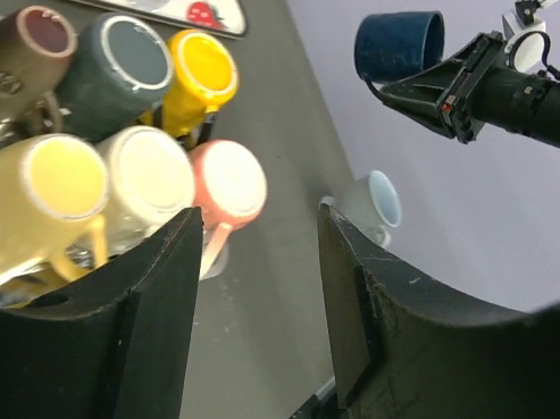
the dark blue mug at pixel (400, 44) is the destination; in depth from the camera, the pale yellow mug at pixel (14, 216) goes farther
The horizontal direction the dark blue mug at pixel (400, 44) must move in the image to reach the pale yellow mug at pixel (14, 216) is left.
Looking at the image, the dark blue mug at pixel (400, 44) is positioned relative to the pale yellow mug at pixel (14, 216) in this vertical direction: up.
